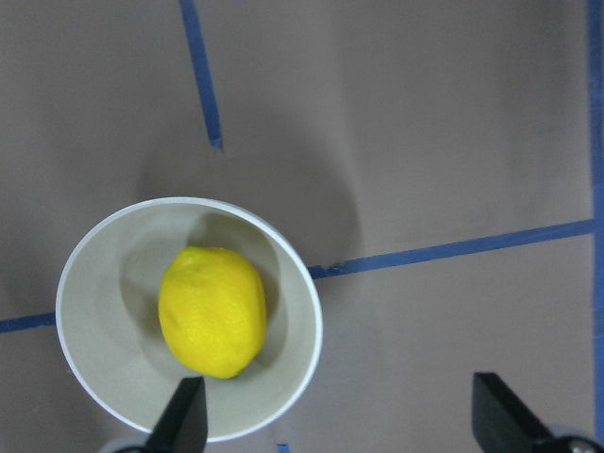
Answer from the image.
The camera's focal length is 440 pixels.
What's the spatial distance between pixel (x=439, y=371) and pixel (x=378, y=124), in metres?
0.186 m
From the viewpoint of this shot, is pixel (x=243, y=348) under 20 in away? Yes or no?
yes
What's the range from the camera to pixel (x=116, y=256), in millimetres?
273 mm
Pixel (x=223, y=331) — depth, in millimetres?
255 mm
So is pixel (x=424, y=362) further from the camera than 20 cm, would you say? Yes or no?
yes
